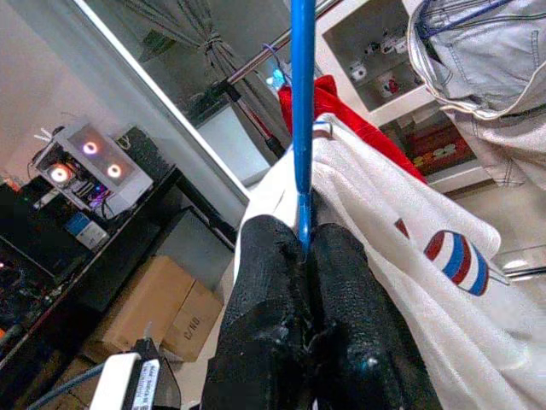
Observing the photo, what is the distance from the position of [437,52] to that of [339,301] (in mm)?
716

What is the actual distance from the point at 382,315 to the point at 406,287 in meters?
0.059

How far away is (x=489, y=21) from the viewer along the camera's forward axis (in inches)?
21.44

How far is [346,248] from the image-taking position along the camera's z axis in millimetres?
78

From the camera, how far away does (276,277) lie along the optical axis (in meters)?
0.066

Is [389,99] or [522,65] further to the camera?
[389,99]

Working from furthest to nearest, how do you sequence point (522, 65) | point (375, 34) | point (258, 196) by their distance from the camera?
point (375, 34), point (522, 65), point (258, 196)

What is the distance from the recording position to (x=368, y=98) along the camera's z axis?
1.069m

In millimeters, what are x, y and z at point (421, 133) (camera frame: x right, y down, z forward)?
(468, -213, 1089)

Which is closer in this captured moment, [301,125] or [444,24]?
[301,125]

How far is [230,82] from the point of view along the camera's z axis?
0.749 meters

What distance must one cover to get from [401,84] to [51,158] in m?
1.258

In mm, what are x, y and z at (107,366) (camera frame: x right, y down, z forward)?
(-75, 75, 156)

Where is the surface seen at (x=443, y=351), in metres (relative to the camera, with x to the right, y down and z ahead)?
(0.053, 0.047, 0.108)

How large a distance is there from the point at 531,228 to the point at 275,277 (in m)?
1.072

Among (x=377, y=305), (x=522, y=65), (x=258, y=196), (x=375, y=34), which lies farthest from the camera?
(x=375, y=34)

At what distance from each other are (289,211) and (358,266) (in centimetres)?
2.9

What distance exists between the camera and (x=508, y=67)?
0.577 meters

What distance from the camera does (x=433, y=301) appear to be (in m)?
0.119

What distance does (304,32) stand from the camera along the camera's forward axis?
61mm

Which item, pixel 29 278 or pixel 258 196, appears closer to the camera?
pixel 258 196

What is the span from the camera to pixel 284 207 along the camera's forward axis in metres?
0.097
